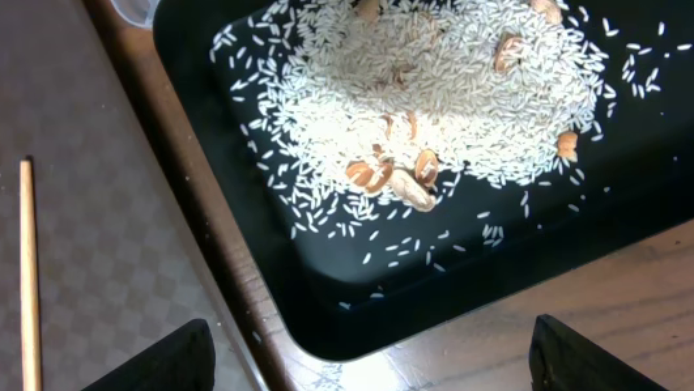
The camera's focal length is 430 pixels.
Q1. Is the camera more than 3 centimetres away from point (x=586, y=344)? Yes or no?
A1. Yes

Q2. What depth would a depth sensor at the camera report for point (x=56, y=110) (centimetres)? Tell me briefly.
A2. About 23.4 centimetres from the camera.

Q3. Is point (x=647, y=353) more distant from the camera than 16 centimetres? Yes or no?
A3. Yes

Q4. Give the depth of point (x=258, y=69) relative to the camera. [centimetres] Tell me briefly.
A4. 22.4 centimetres, roughly.

